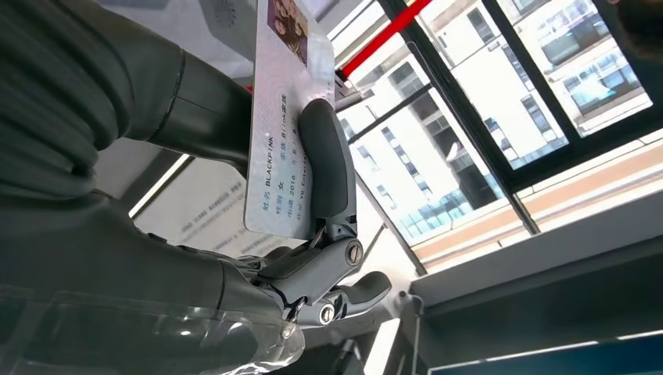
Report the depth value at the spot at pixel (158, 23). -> About 65.7 in from the camera.
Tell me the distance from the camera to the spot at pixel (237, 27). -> Around 46.0 in.
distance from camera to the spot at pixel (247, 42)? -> 46.7 in.
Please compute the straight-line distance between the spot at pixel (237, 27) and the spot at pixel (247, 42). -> I get 2.3 in.
